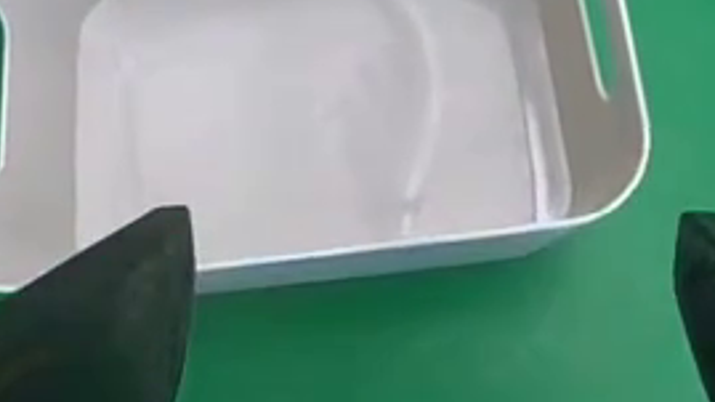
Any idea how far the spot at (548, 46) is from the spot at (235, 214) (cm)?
Approximately 12.9 centimetres.
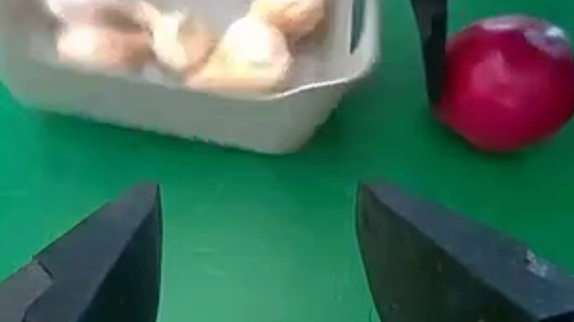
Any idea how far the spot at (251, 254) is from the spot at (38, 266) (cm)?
Approximately 25.0 centimetres.
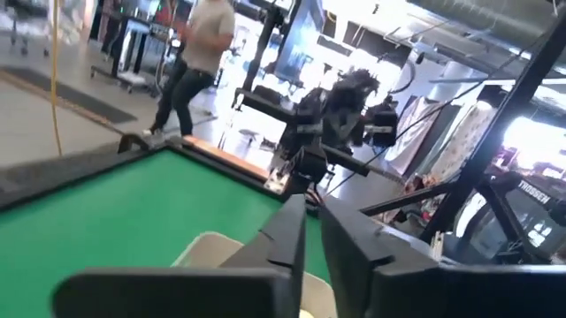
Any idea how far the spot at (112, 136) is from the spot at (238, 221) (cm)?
Approximately 272.6 centimetres.
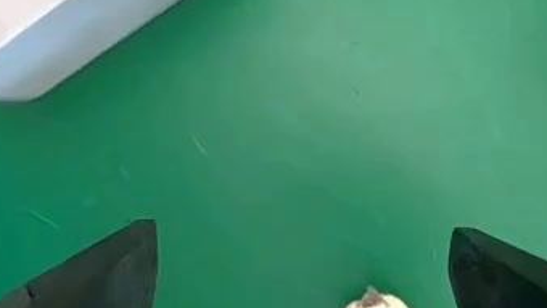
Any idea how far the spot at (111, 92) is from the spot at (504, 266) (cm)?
Approximately 26.8 centimetres.
